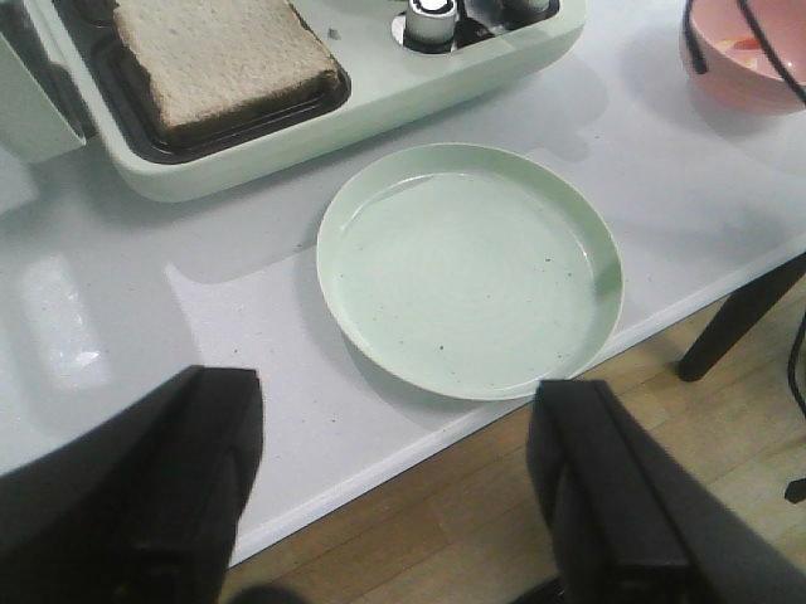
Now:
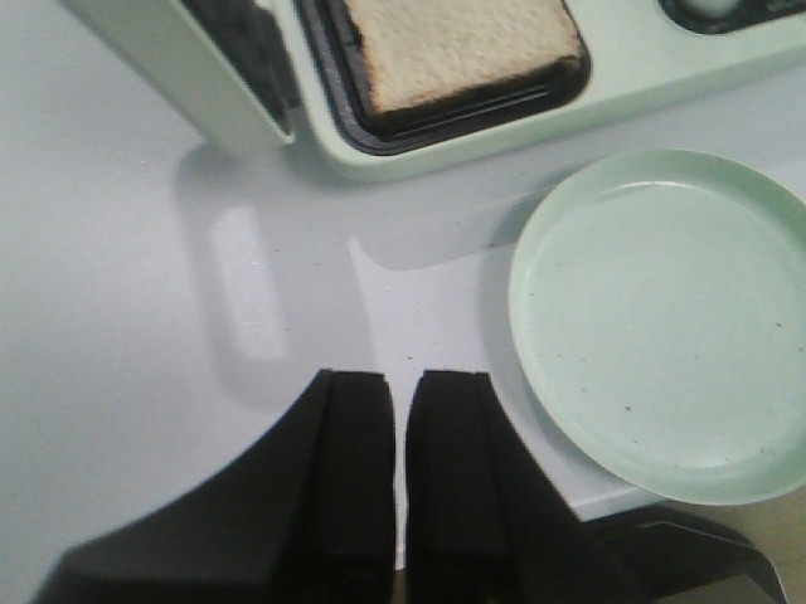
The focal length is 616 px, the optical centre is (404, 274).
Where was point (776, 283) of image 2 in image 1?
[541, 234]
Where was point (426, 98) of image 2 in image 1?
[212, 112]
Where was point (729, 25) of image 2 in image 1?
[451, 47]
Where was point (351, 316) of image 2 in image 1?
[174, 327]
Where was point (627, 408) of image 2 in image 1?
[441, 347]
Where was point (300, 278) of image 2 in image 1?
[117, 304]
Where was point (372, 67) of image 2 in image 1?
[160, 95]
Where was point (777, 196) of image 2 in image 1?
[523, 169]
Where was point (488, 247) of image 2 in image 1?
[299, 248]
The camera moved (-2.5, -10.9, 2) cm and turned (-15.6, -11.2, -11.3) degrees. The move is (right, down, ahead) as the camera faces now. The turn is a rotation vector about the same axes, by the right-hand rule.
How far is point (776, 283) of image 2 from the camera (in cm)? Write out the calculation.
Same point in image 1: (541, 234)
Lens distortion: small
With the camera's turn undone = (541, 234) rotated by (15.6, 11.2, 11.3) degrees = (710, 95)
Disparity in y = 95 − 283 = -188 px
Pixels from centre = 95 − 274 = -179 px
Depth = (focal length × move down − pixels from centre × move ahead) / disparity = (616 × (-10.9) − (-179) × 2) / (-188) = (-6714.4 − (-358)) / (-188) = -6356.4 / (-188) = 33.8 cm
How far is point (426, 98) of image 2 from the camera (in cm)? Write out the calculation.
Same point in image 1: (212, 112)
Lens distortion: small
With the camera's turn undone = (212, 112) rotated by (15.6, 11.2, 11.3) degrees = (378, -103)
Disparity in y = -103 − 98 = -201 px
Pixels from centre = -103 − 274 = -377 px
Depth = (focal length × move down − pixels from centre × move ahead) / disparity = (616 × (-10.9) − (-377) × 2) / (-201) = (-6714.4 − (-754)) / (-201) = -5960.4 / (-201) = 29.7 cm
